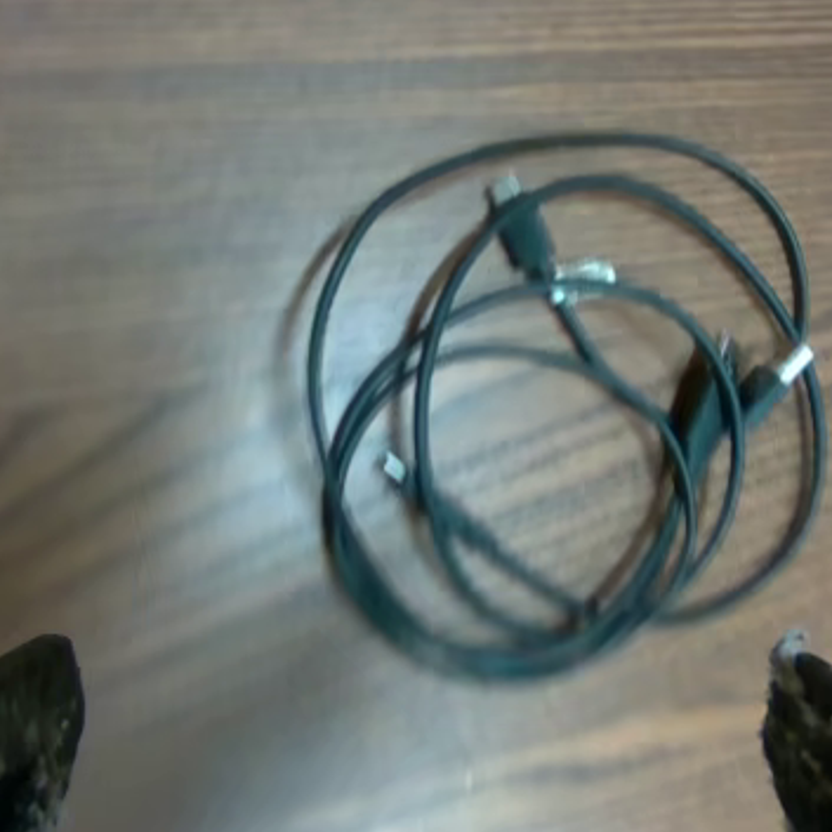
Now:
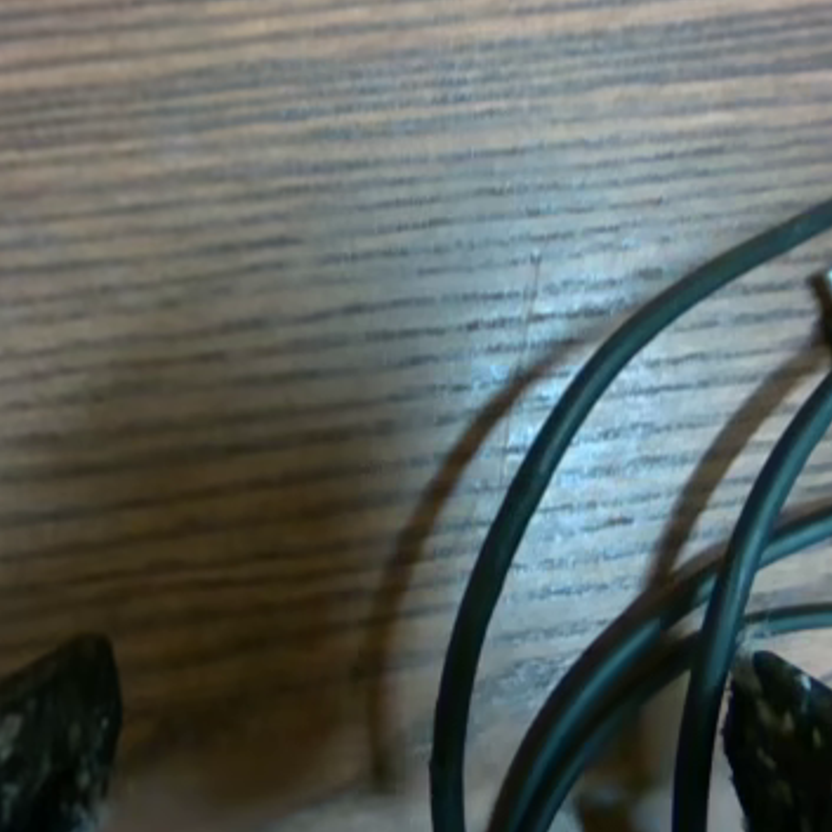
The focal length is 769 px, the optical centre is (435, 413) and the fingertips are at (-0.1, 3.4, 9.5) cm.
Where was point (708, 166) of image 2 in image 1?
[433, 134]
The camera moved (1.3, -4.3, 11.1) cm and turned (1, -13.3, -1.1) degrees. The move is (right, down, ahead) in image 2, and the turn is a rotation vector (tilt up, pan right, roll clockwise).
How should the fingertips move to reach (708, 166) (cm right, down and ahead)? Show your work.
Match in image 1: (433, 134)
Lens distortion: small
Corrected for the turn = (433, 134) rotated by (-1, 13.3, 1.1) degrees = (620, 143)
Shift in x = 620 − 708 = -88 px
Pixels from centre = 620 − 435 = 185 px
Depth = (focal length × move right − pixels from centre × move ahead) ÷ shift = (769 × 1.3 − 185 × 11.1) ÷ (-88) = (999.7 − 2053.5) ÷ (-88) = -1053.8 ÷ (-88) = 12.0 cm
Right of the camera = (x − centre x) × depth ÷ focal length = (708 − 435) × 12.0 ÷ 769 = 4.3 cm
Down from the camera = (y − centre y) × depth ÷ focal length = (166 − 413) × 12.0 ÷ 769 = -3.9 cm
From the fingertips = (right, down, depth) − fingertips = (4.3, -3.9, 12.0) − (-0.1, 3.4, 9.5) = (4.4, -7.3, 2.5) cm
Between the fingers? no
